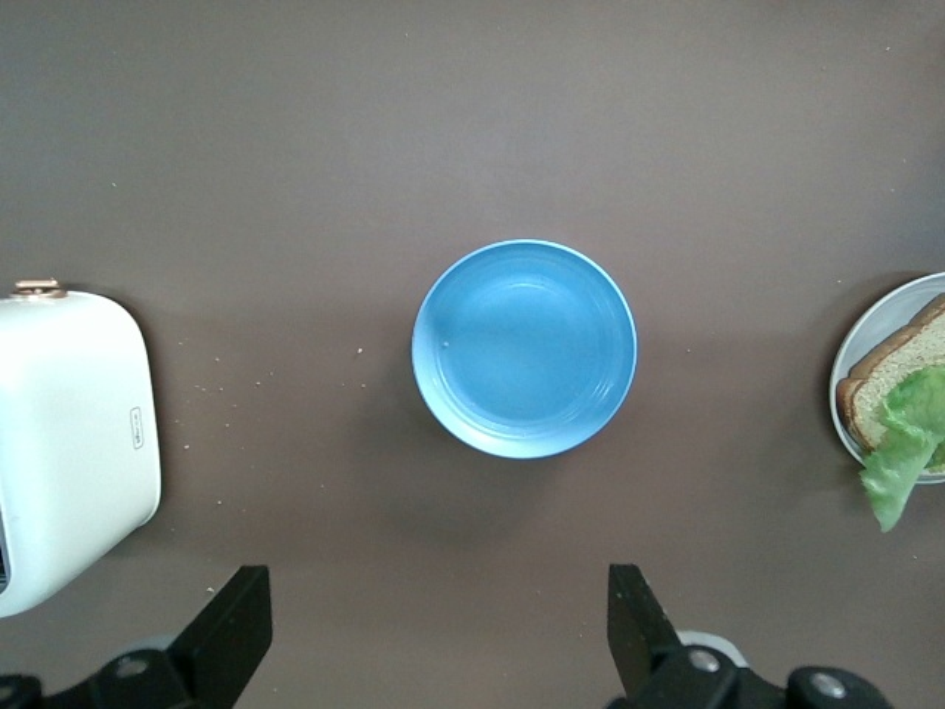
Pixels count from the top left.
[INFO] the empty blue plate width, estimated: 20 cm.
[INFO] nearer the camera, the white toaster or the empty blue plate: The white toaster.
